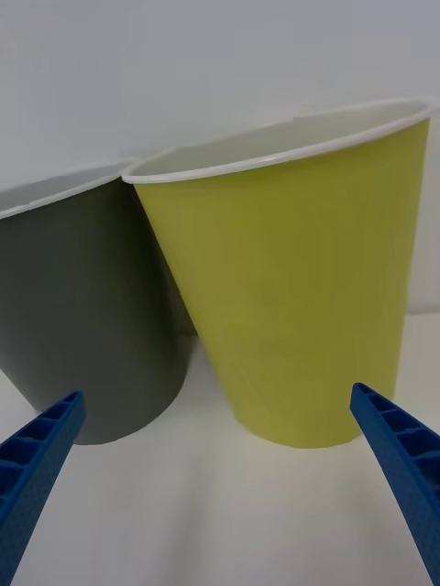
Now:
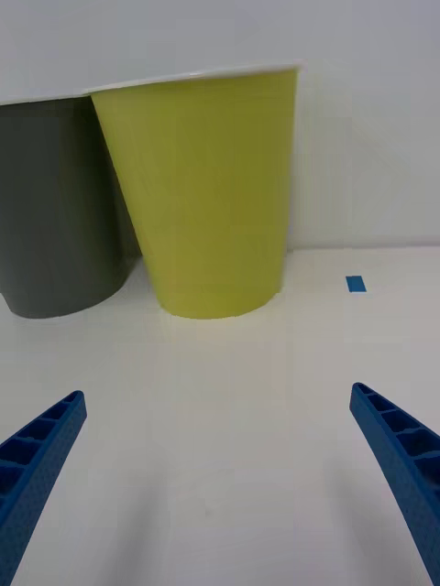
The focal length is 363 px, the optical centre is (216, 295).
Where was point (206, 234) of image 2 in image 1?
[307, 354]
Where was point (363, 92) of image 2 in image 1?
out of view
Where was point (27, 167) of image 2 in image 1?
[57, 280]
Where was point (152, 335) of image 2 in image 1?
[236, 479]
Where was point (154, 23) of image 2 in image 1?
[198, 63]
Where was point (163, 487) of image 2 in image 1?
out of view
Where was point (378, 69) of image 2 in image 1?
out of view
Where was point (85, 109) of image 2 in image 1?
[124, 191]
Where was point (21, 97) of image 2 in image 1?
[48, 169]
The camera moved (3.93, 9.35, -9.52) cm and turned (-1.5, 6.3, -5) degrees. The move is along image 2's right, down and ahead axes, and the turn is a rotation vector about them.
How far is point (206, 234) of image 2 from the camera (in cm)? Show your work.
In image 1: (307, 354)
Lens distortion: small
With the camera's turn undone = (307, 354) rotated by (1.5, -6.3, 5) degrees = (260, 349)
Disparity in y = 349 - 234 = 115 px
Pixels from centre = 349 - 295 = 54 px
Depth = (focal length * move down - pixels from centre * move ahead) / disparity = (363 * 9.35 - 54 * (-9.52)) / 115 = (3394.05 - (-514.08)) / 115 = 3908.13 / 115 = 34.0 cm
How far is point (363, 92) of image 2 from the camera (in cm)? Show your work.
In image 1: out of view, so can't triangulate
Estimated depth ≈ 41.5 cm
